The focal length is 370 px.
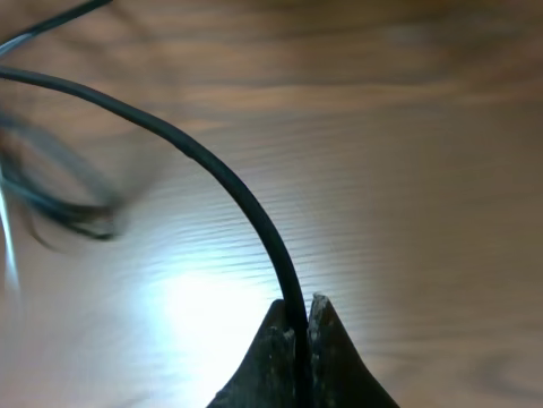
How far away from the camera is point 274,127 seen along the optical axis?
8.95 inches

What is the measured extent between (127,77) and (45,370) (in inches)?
7.82

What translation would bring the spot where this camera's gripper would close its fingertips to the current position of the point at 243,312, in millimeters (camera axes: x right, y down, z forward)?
(-23, 38, 154)

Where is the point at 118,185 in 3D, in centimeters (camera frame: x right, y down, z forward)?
(-9.4, -1.1, 23.1)

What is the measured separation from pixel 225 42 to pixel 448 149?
155 mm

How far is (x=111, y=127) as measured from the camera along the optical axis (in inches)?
8.83

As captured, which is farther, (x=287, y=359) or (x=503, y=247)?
(x=503, y=247)

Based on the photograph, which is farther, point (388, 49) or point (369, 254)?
point (369, 254)

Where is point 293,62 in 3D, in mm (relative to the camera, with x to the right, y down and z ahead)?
(14, -85, 221)

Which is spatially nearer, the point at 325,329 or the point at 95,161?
the point at 325,329

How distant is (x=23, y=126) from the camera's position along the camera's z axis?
0.731ft

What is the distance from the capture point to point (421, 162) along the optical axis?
0.234 m

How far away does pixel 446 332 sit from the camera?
257 millimetres

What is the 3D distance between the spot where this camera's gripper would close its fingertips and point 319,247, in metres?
0.150

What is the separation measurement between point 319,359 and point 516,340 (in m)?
0.270

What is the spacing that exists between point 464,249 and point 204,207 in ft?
0.585

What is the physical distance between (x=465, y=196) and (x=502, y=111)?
0.060 metres

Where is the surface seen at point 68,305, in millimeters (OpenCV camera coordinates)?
(-131, 66, 244)

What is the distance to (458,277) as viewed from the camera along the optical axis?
0.818 ft

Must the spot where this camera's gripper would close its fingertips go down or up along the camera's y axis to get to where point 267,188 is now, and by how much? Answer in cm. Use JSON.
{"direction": "up", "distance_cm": 4.4}

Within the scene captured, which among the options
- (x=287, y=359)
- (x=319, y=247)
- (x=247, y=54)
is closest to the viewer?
(x=287, y=359)

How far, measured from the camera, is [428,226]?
0.793 feet

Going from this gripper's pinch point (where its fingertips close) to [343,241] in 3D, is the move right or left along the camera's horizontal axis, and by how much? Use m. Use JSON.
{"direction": "right", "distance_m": 0.043}

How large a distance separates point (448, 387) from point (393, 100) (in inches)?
8.35

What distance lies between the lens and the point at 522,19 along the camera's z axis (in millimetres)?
219

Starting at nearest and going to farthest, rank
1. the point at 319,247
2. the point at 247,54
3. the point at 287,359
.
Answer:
the point at 287,359 < the point at 247,54 < the point at 319,247

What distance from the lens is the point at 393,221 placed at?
0.240 metres
